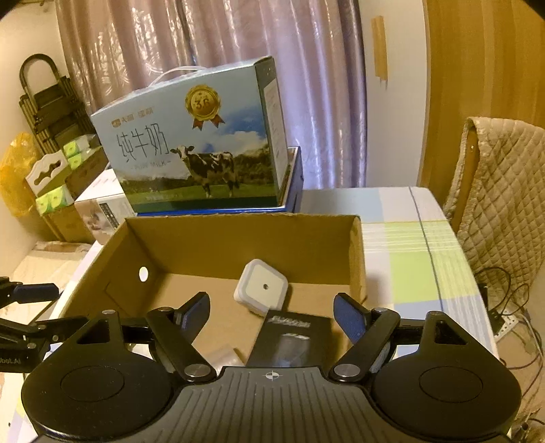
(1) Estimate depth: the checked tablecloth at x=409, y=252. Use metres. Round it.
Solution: roughly 0.37 m
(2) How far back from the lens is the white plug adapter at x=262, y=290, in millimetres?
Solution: roughly 319 mm
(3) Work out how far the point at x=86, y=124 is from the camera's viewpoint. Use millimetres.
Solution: roughly 1377 mm
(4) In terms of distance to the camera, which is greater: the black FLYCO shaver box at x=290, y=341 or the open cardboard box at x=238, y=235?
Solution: the open cardboard box
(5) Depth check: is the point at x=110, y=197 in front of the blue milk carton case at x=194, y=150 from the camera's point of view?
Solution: no
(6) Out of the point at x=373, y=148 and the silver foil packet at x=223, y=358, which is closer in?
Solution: the silver foil packet at x=223, y=358
